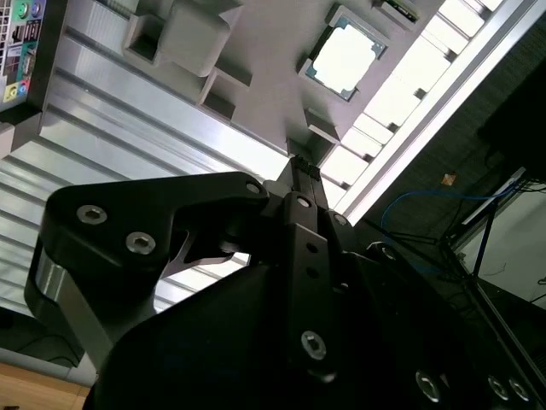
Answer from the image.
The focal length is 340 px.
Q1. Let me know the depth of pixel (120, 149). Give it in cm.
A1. 35.9 cm

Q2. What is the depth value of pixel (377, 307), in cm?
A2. 8.5 cm

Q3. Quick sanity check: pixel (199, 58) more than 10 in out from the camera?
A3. No

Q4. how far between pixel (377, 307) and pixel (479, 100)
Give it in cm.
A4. 129.9 cm

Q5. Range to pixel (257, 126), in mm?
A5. 336 mm

